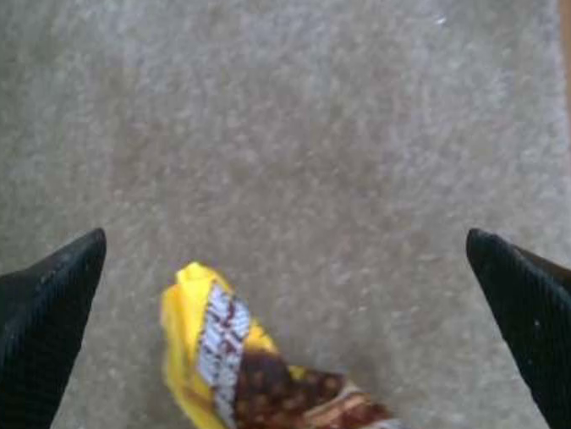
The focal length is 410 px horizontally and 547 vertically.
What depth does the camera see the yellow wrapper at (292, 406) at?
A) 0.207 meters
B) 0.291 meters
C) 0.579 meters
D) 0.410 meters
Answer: A
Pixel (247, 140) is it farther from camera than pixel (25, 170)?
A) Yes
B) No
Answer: A
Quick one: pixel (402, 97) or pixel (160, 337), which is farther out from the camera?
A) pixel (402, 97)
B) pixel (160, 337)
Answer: A
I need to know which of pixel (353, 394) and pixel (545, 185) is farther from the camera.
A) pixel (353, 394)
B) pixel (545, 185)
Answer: B
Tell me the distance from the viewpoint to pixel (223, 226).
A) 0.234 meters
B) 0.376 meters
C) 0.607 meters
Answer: A
